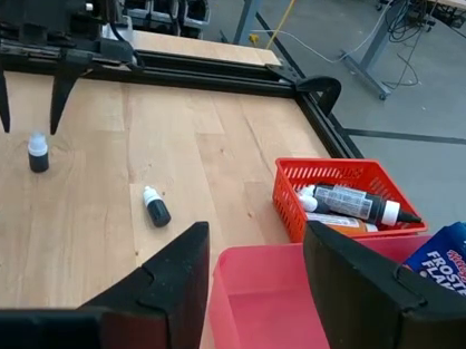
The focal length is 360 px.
1. how far sideways is the pink tray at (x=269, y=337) from the tool tip
1) 3 centimetres right 2) 3 centimetres left
1)
2. The pink tray: how far above or below the gripper axis, as the wrist camera sees it?
1) 19 centimetres up 2) 19 centimetres down
2)
3. 12 centimetres forward along the gripper axis — would that still leave it short of the pink tray?
1) Yes 2) No
1)
